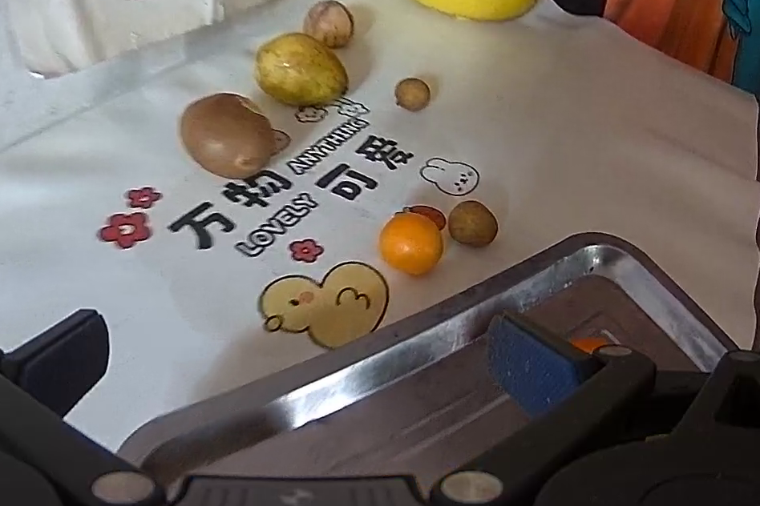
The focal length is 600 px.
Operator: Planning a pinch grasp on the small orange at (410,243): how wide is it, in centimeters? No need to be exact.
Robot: 4 centimeters wide.
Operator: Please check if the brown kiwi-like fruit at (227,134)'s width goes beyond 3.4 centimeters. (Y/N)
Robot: Y
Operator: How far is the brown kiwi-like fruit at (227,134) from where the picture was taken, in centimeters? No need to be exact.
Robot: Somewhere near 36 centimeters.
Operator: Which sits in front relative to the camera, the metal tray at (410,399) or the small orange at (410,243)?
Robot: The nearer one is the metal tray.
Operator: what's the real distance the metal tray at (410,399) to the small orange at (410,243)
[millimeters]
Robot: Roughly 91 millimeters in a straight line.
